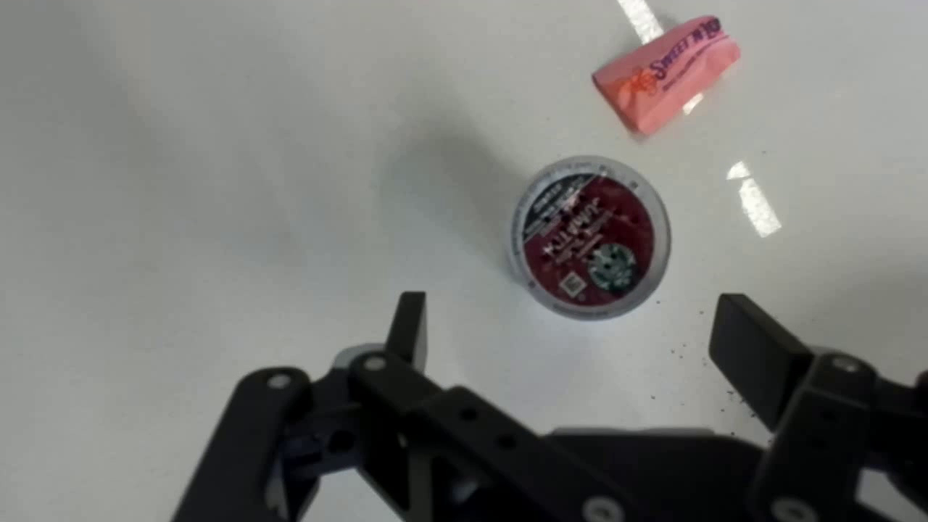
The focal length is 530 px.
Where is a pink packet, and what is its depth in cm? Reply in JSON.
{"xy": [667, 75], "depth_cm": 20.8}
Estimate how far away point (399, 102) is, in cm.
21.3
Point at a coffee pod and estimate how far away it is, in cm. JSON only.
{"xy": [589, 239], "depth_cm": 16.5}
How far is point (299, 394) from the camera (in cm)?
10.5
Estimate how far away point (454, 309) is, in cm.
20.4
